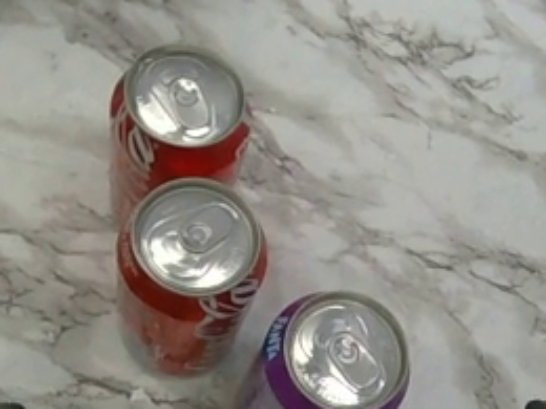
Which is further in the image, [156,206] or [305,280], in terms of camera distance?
[305,280]

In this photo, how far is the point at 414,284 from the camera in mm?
489

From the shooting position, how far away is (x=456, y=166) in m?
0.53

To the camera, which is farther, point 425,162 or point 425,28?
point 425,28

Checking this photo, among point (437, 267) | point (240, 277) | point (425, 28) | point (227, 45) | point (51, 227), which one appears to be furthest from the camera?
point (425, 28)

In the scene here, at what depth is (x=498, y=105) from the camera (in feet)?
1.84

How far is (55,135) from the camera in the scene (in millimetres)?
488

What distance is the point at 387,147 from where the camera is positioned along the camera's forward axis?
528 mm

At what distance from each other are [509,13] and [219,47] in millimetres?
213

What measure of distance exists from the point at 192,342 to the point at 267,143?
172 mm

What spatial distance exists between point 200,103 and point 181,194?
4.5 centimetres

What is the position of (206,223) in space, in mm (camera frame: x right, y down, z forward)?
(-28, 9, 353)

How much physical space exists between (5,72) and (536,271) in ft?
1.12

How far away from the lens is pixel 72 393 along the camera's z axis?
0.42m

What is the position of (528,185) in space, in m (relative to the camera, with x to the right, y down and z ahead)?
(0.166, -0.012, 0.537)

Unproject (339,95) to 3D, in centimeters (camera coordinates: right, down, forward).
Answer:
(4.3, -6.8, 53.8)

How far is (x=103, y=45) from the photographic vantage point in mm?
522

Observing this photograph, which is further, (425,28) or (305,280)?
(425,28)

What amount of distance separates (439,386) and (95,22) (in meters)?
0.30

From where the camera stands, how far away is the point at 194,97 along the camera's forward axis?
1.245ft

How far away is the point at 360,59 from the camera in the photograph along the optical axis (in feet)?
1.82

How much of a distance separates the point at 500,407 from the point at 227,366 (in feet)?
0.53

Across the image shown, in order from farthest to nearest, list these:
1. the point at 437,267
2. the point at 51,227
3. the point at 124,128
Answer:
the point at 437,267
the point at 51,227
the point at 124,128
